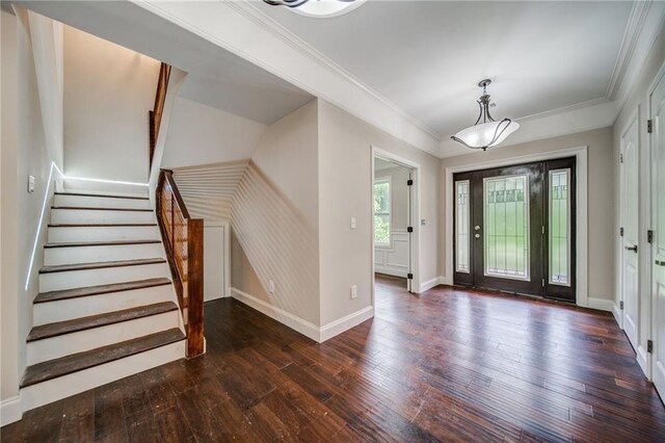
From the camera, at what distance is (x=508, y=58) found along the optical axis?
2361 millimetres

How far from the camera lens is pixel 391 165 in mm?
5516

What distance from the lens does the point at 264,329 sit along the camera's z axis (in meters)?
2.79

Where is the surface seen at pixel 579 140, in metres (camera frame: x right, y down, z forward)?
(3.32, -1.08, 3.41)

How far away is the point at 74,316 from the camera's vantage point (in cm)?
204

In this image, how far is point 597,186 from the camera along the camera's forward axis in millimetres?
3287

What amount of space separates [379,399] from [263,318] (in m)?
1.83

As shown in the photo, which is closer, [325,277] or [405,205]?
[325,277]

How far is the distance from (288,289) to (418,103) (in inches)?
111

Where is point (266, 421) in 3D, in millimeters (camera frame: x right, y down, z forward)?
(-390, 1181, 1498)

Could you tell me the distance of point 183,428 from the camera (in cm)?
144

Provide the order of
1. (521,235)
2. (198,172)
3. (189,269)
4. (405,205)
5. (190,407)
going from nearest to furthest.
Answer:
(190,407), (189,269), (198,172), (521,235), (405,205)

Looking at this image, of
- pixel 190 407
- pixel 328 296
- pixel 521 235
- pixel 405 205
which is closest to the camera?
pixel 190 407

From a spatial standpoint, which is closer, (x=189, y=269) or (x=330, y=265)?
(x=189, y=269)

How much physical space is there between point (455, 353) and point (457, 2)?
2743mm

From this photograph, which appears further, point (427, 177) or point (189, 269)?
point (427, 177)

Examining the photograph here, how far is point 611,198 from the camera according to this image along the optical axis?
3.19 meters

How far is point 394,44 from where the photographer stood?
2.18 metres

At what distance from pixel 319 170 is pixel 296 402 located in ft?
6.13

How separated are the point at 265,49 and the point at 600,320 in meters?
4.52

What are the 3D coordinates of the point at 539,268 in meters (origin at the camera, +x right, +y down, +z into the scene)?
(3.09, 0.70, 3.78)

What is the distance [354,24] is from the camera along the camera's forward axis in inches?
77.2

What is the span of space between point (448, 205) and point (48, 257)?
5.27 metres
